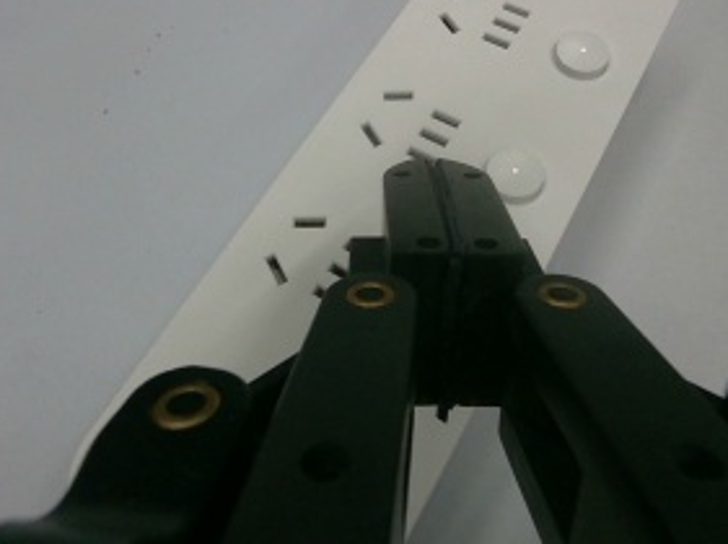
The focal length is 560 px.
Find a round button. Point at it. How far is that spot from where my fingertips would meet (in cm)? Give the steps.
Where the fingertips would meet: at (416, 209), depth ≈ 10.8 cm
Round button: at (516, 174), depth ≈ 13.6 cm
Ahead = object depth - fingertip depth = 13.6 - 10.8 = 2.8 cm
Right of the fingertips ≈ 2.6 cm
Down from the fingertips ≈ -1.0 cm
Distance = √(ahead² + right² + down²) = √(2.8² + 2.6² + (-1.0)²) = 3.9 cm
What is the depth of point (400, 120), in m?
0.145
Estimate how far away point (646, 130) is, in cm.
17.9
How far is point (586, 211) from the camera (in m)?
0.168
